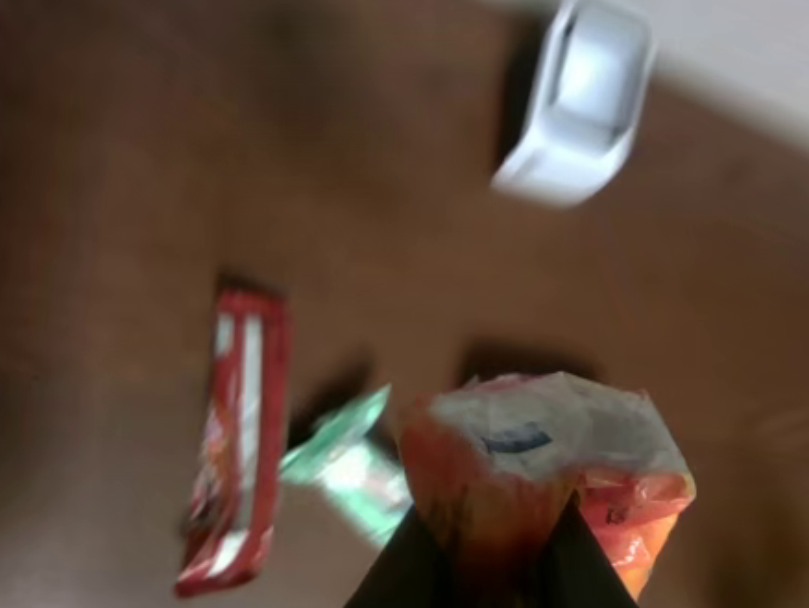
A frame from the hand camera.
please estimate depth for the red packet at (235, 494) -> 33.8 centimetres
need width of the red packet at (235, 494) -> 4.5 centimetres
